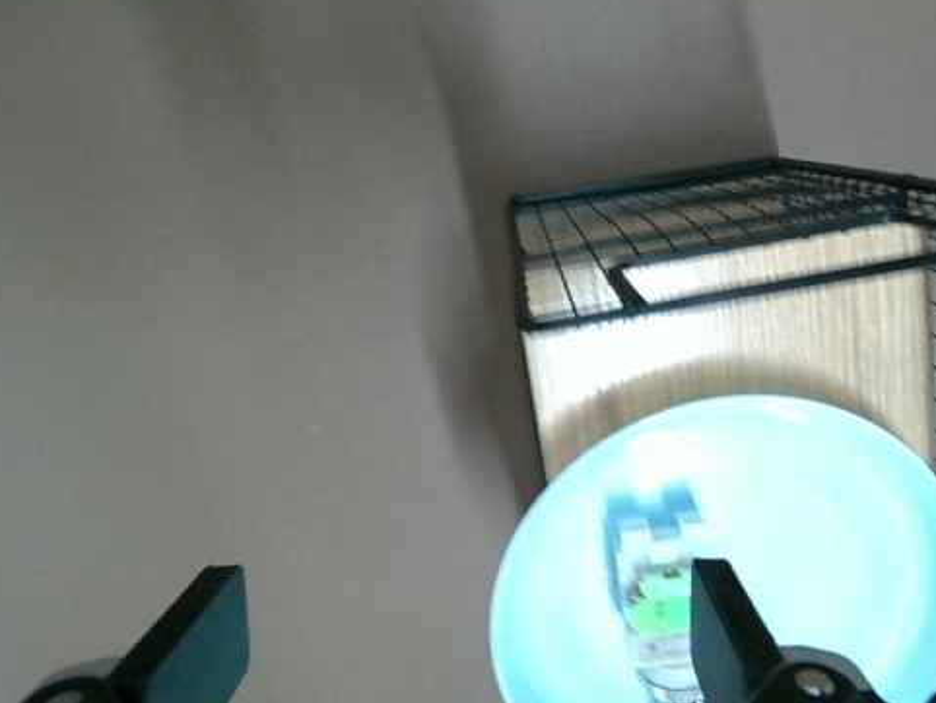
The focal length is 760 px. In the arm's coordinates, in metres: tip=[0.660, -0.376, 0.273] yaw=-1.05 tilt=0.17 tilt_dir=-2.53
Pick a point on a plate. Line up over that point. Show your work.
Plate: pixel (826, 558)
Going straight down, the gripper lands at: (493, 277)
Offset right in the image ≈ 0.134 m
Offset up in the image ≈ -0.082 m
Image right, in the arm's axes = (cos(yaw), sin(yaw)) = (cos(-1.05), sin(-1.05)) = (0.498, -0.867)
Image up, in the arm's axes = (-sin(yaw), cos(yaw)) = (0.867, 0.498)
Move = offset right × image right + offset up × image up = 0.134 × (0.498, -0.867) + (-0.082) × (0.867, 0.498) = (-0.004, -0.157) m
New position = tip + move = (0.660, -0.376) + (-0.004, -0.157) = (0.656, -0.533) m
Distance to move = √((-0.004)² + (-0.157)²) = 0.157 m
Lined up to begin with (within 0.02 m)? 0.157 ≥ 0.02, so no
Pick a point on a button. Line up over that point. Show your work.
Button: pixel (655, 616)
Going straight down, the gripper lands at: (493, 277)
Offset right in the image ≈ 0.059 m
Offset up in the image ≈ -0.082 m
Image right, in the arm's axes = (cos(yaw), sin(yaw)) = (cos(-1.05), sin(-1.05)) = (0.498, -0.867)
Image up, in the arm's axes = (-sin(yaw), cos(yaw)) = (0.867, 0.498)
Move = offset right × image right + offset up × image up = 0.059 × (0.498, -0.867) + (-0.082) × (0.867, 0.498) = (-0.042, -0.092) m
New position = tip + move = (0.660, -0.376) + (-0.042, -0.092) = (0.618, -0.468) m
Distance to move = √((-0.042)² + (-0.092)²) = 0.101 m
Lined up to begin with (within 0.02 m)? 0.101 ≥ 0.02, so no
